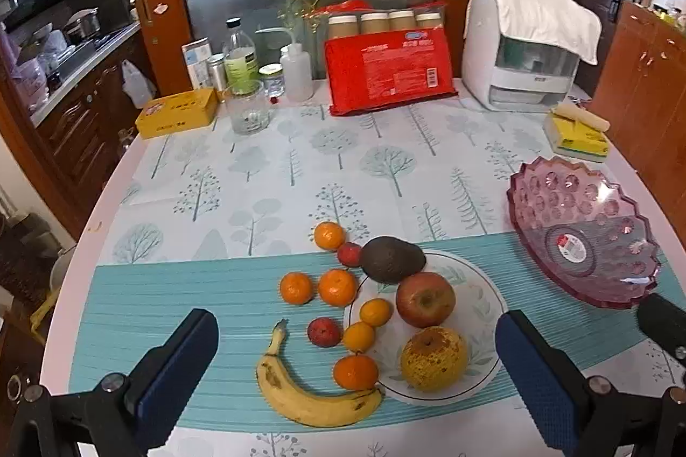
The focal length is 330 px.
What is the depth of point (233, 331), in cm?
36.7
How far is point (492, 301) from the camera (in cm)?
39.0
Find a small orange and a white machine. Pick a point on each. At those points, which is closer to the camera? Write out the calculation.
Small orange: pixel (296, 287), depth ≈ 37.3 cm
White machine: pixel (530, 35), depth ≈ 50.7 cm
Depths: 37.3 < 50.7
Closer to the camera: small orange
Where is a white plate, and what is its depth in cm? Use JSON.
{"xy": [478, 309], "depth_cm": 38.3}
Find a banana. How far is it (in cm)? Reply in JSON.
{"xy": [308, 409], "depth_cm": 28.4}
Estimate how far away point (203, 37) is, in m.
0.67
